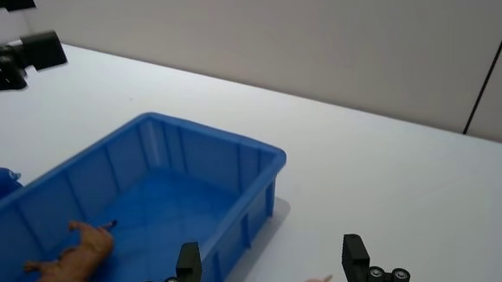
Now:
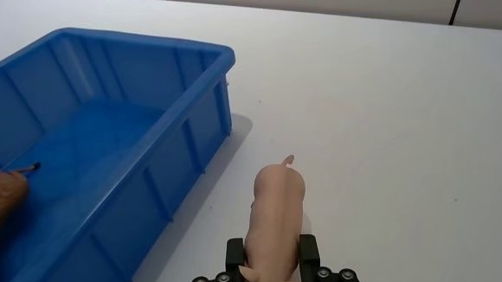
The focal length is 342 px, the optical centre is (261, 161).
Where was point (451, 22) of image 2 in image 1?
[465, 131]
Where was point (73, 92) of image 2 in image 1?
[146, 162]
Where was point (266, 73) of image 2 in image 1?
[303, 160]
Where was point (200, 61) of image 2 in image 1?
[257, 158]
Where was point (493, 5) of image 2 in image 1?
out of view
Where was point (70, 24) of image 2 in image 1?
[140, 92]
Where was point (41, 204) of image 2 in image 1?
[119, 257]
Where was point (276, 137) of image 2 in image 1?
[309, 223]
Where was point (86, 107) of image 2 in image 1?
[154, 174]
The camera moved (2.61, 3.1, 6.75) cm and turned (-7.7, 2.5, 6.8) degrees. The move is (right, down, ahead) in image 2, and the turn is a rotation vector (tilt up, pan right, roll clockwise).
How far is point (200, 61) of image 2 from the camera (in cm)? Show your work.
Same point in image 1: (257, 158)
Lens distortion: small
Without the rotation = (257, 158) rotated by (7.7, -2.5, -6.8) degrees = (239, 113)
Parallax in y = 113 − 61 = 52 px
Pixels from centre = 113 − 161 = -48 px
Depth = (focal length × move down − pixels from centre × move ahead) ÷ parallax = (342 × 3.1 − (-48) × 6.75) ÷ 52 = (1060.2 − (-324)) ÷ 52 = 1384.2 ÷ 52 = 26.6 cm
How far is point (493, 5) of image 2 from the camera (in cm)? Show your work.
Same point in image 1: out of view, so can't triangulate
Depth ≈ 39.2 cm
